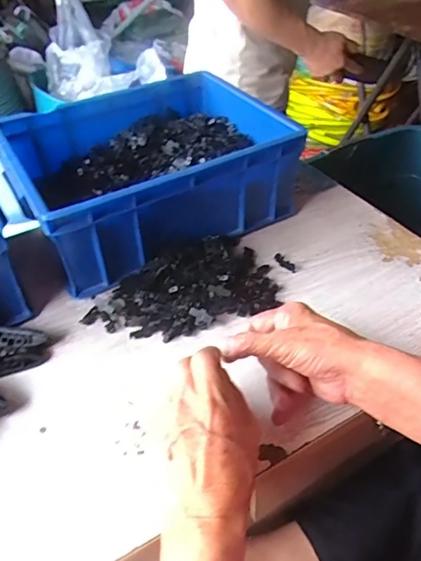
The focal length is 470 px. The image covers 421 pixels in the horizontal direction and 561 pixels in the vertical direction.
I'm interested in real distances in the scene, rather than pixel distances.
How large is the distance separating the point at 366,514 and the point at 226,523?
30.1 cm

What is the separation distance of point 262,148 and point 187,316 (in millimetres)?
215

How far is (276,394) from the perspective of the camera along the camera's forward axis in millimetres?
415

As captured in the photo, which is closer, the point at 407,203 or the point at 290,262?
the point at 290,262

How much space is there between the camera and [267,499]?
53.7cm

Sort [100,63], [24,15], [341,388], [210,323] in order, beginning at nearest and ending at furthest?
[341,388] → [210,323] → [100,63] → [24,15]

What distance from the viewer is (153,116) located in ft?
2.35

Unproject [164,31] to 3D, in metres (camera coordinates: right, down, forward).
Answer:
(-0.231, -1.262, 2.388)

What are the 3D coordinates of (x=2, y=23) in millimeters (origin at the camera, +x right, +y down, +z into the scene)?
(-771, -954, 1756)

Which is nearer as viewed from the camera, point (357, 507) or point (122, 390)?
point (122, 390)

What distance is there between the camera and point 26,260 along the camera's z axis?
57.4cm

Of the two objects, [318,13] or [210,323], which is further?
[318,13]

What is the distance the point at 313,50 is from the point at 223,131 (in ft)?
1.36

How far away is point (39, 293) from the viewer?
0.56 m

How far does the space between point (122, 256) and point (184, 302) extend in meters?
0.09

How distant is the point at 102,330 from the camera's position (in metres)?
0.52

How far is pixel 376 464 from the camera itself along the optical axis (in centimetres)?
54.9

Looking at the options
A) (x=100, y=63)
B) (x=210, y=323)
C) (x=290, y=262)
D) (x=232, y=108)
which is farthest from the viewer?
(x=100, y=63)

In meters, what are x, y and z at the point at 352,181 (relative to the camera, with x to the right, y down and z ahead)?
(0.303, -0.213, 0.998)

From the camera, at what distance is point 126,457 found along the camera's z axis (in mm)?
411

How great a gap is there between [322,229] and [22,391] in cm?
42.3

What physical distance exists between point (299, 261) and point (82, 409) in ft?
1.03

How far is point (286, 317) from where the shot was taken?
16.78 inches
